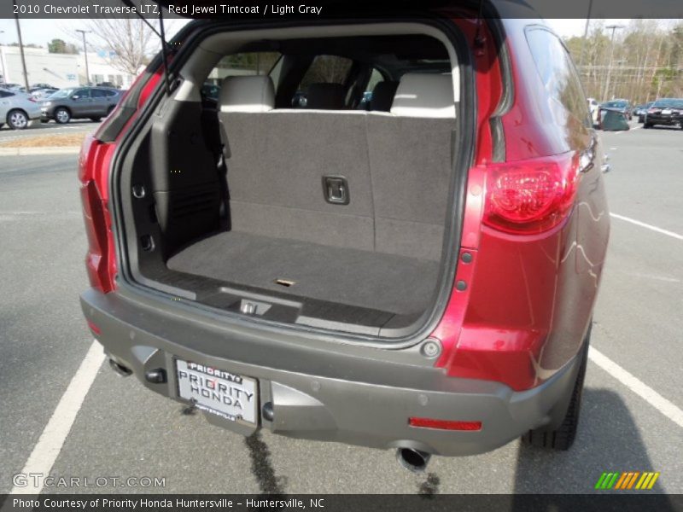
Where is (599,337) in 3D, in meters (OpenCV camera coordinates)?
(1.66, 0.52, 3.40)

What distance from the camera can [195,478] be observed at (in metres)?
2.12

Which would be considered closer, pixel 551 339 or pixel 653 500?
pixel 551 339

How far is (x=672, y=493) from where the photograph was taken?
206 cm

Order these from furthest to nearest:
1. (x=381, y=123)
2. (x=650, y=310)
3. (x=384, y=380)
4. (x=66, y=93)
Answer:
(x=66, y=93) → (x=650, y=310) → (x=381, y=123) → (x=384, y=380)

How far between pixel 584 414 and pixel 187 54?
8.28ft

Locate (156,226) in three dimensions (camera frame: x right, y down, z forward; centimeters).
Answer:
(-86, -14, 246)

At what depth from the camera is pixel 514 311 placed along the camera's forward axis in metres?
1.57

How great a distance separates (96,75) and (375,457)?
79.7m

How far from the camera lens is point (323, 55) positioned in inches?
165

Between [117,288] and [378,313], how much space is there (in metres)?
1.12

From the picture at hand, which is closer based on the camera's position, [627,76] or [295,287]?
[295,287]

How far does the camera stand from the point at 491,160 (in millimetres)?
1553

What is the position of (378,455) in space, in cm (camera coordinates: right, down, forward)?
(16, 86, 227)

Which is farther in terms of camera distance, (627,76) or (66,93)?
(627,76)

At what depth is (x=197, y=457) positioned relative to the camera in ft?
7.36

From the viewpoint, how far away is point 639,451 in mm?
2299

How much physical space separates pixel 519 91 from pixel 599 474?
158cm

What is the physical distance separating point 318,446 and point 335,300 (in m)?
0.70

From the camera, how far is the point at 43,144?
13.1 meters

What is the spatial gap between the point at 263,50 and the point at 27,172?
8.09m

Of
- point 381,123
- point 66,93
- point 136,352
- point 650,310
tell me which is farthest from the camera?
point 66,93

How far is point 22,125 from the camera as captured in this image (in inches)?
780
